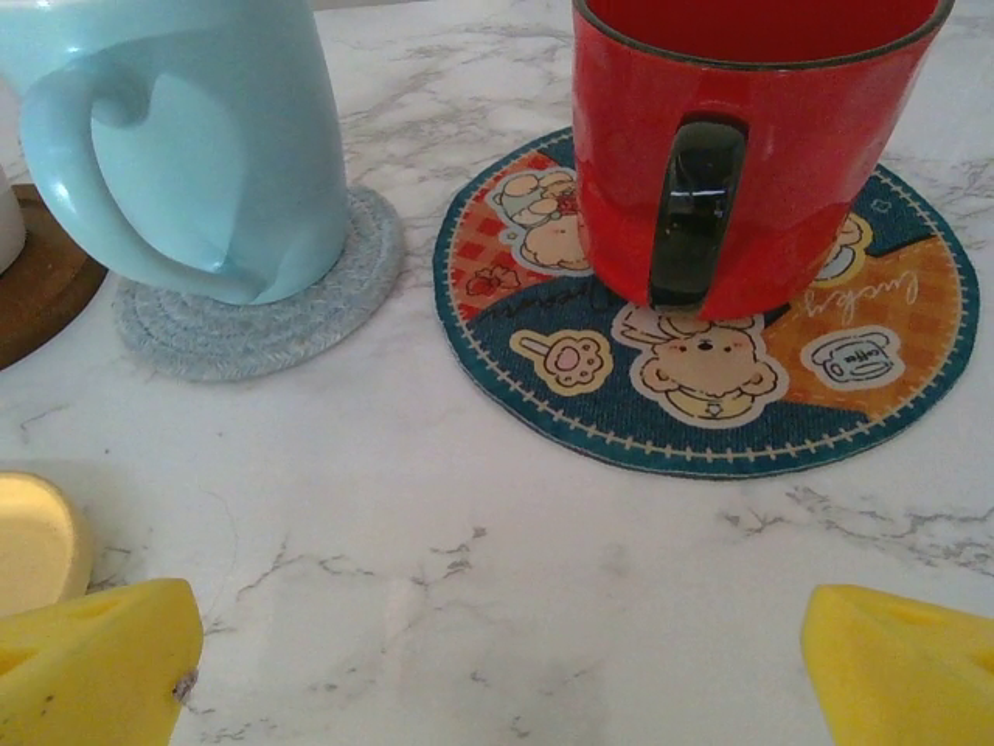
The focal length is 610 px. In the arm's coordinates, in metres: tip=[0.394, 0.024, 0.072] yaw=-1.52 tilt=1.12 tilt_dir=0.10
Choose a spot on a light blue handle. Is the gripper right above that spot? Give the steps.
Light blue handle: at (87, 89)
Spot straight below the gripper: (523, 700)
Offset right in the image ≈ -0.083 m
Offset up in the image ≈ 0.093 m
Image right, in the arm's axes = (cos(yaw), sin(yaw)) = (cos(-1.52), sin(-1.52)) = (0.051, -0.999)
Image up, in the arm's axes = (-sin(yaw), cos(yaw)) = (0.999, 0.051)
Move = offset right × image right + offset up × image up = -0.083 × (0.051, -0.999) + 0.093 × (0.999, 0.051) = (0.089, 0.088) m
New position = tip + move = (0.394, 0.024) + (0.089, 0.088) = (0.483, 0.112) m
Length of the move = √(0.089² + 0.088²) = 0.125 m
Lined up (within 0.02 m)? 0.125 ≥ 0.02, so no
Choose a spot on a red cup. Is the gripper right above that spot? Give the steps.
Red cup: at (733, 120)
Spot straight below the gripper: (523, 700)
Offset right in the image ≈ 0.051 m
Offset up in the image ≈ 0.093 m
Image right, in the arm's axes = (cos(yaw), sin(yaw)) = (cos(-1.52), sin(-1.52)) = (0.051, -0.999)
Image up, in the arm's axes = (-sin(yaw), cos(yaw)) = (0.999, 0.051)
Move = offset right × image right + offset up × image up = 0.051 × (0.051, -0.999) + 0.093 × (0.999, 0.051) = (0.096, -0.046) m
New position = tip + move = (0.394, 0.024) + (0.096, -0.046) = (0.490, -0.022) m
Length of the move = √(0.096² + (-0.046)²) = 0.106 m
Lined up (within 0.02 m)? 0.106 ≥ 0.02, so no
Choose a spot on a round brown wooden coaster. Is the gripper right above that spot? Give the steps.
Round brown wooden coaster: at (47, 288)
Spot straight below the gripper: (523, 700)
Offset right in the image ≈ -0.173 m
Offset up in the image ≈ 0.135 m
Image right, in the arm's axes = (cos(yaw), sin(yaw)) = (cos(-1.52), sin(-1.52)) = (0.051, -0.999)
Image up, in the arm's axes = (-sin(yaw), cos(yaw)) = (0.999, 0.051)
Move = offset right × image right + offset up × image up = -0.173 × (0.051, -0.999) + 0.135 × (0.999, 0.051) = (0.126, 0.180) m
New position = tip + move = (0.394, 0.024) + (0.126, 0.180) = (0.520, 0.204) m
Length of the move = √(0.126² + 0.180²) = 0.220 m
Lined up (within 0.02 m)? 0.220 ≥ 0.02, so no
